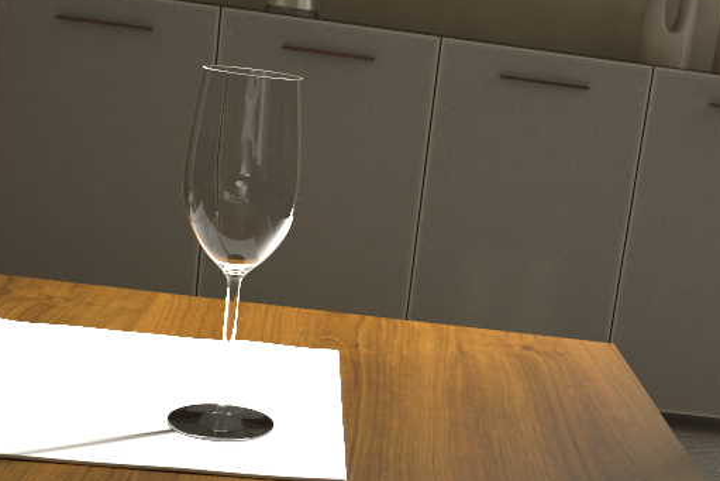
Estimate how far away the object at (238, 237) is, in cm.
80.6
